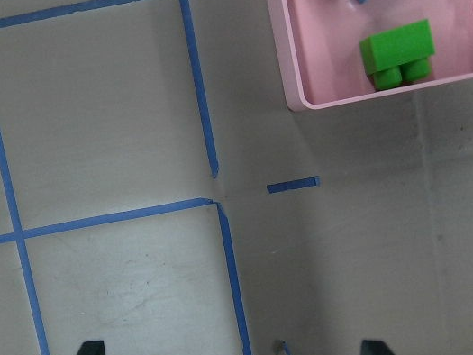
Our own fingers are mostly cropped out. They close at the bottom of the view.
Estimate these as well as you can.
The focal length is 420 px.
Aligning the claw with the block at x=395, y=55 in the gripper's own frame takes 7.4in right and 6.8in up.
Along the tool axis, the block at x=395, y=55 sits beyond the tool tip by 11.8in.
